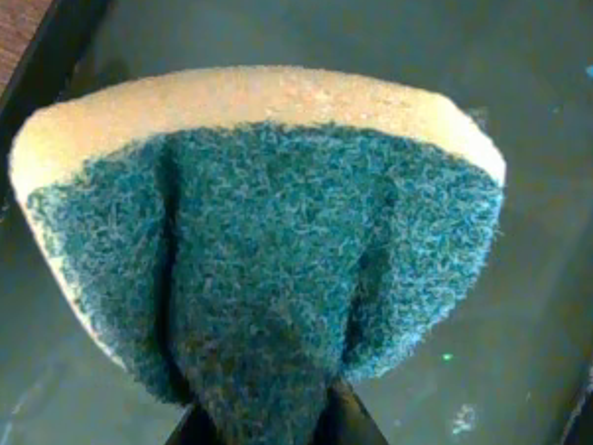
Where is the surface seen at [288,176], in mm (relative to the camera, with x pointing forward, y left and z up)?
(70, 1, 5)

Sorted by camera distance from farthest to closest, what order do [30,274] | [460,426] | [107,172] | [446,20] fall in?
[460,426] → [446,20] → [30,274] → [107,172]

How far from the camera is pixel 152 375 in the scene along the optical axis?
0.080 metres

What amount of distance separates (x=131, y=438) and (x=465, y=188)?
0.116 metres

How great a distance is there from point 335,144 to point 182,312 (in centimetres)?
2.7

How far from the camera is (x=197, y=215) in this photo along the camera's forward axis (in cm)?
7.2

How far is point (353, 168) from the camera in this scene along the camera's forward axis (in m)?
0.072

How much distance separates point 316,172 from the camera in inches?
2.79

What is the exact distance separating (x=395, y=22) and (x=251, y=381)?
0.374 feet

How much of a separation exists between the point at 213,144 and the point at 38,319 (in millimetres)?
97

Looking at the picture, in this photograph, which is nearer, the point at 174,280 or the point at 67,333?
the point at 174,280

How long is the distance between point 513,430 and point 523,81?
0.340ft

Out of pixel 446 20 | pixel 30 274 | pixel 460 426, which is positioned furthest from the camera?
pixel 460 426

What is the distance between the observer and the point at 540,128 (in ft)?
0.599

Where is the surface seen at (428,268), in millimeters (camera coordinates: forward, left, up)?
(81, -16, -6)

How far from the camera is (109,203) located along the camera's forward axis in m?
0.068

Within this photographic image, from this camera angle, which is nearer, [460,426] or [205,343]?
[205,343]

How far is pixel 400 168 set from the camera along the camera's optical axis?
7.3 cm

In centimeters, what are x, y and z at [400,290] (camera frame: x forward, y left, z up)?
(8.2, -1.3, -0.8)

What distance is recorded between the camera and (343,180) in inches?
2.84

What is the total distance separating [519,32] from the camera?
175 millimetres
